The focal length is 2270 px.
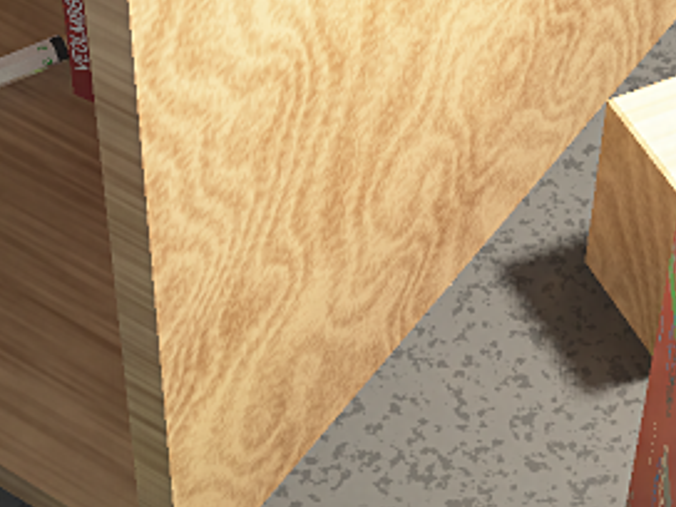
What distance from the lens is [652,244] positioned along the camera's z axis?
0.716 meters

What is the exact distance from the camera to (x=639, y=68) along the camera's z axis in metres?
0.834

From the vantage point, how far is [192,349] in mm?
610

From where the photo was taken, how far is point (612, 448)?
0.722 meters
